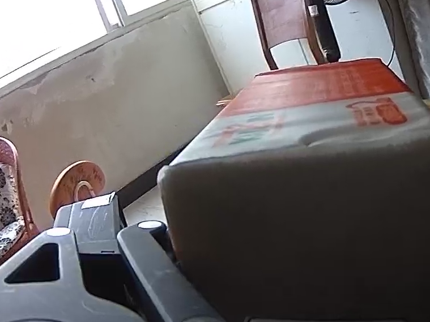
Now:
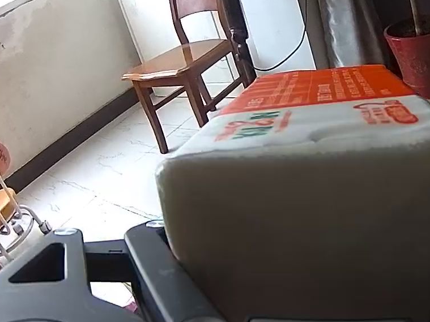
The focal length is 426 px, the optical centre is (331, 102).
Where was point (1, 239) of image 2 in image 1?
hidden
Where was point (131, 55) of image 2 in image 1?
[220, 89]
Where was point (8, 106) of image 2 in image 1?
[99, 136]
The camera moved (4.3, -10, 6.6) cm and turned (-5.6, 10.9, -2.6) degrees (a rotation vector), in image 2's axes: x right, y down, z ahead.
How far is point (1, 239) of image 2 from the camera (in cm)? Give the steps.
Same point in image 1: hidden, so can't triangulate
Depth ≈ 130.6 cm
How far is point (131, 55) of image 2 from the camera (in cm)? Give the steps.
Same point in image 1: (220, 89)
Lens distortion: too large to triangulate
Depth ≈ 263.5 cm
